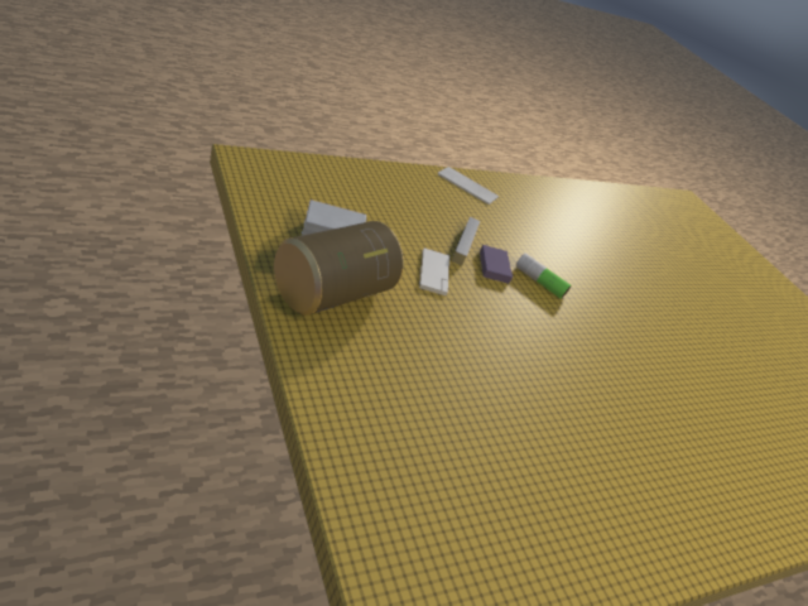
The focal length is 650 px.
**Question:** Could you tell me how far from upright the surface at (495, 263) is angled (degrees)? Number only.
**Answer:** 90

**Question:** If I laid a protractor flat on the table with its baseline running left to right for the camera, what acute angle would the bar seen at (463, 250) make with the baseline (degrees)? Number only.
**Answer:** 74

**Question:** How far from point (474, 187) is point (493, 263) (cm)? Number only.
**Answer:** 19.3

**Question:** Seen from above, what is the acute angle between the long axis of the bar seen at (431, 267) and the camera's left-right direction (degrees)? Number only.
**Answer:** 86

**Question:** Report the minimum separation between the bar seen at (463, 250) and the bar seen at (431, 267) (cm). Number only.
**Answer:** 0.5

